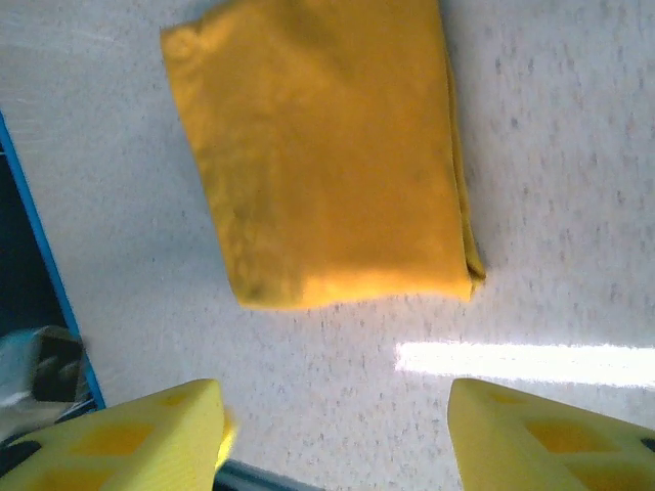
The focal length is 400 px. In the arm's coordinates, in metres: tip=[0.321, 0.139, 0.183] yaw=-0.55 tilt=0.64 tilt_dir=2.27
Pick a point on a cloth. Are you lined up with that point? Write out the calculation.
Cloth: at (317, 107)
Where the gripper would land if lowered vertically: (510, 241)
Error right in the picture ≈ -0.113 m
Error up in the picture ≈ 0.077 m
Picture right, in the arm's axes = (cos(yaw), sin(yaw)) = (cos(-0.55), sin(-0.55)) = (0.853, -0.523)
Picture up, in the arm's axes = (-sin(yaw), cos(yaw)) = (0.523, 0.853)
Move = error right * picture right + error up * picture up = -0.113 * (0.853, -0.523) + 0.077 * (0.523, 0.853) = (-0.056, 0.125) m
New position = tip + move = (0.321, 0.139) + (-0.056, 0.125) = (0.265, 0.264) m
Distance to move = sqrt((-0.056)^2 + 0.125^2) = 0.137 m
Lined up (within 0.02 m)? 0.137 >= 0.02, so no
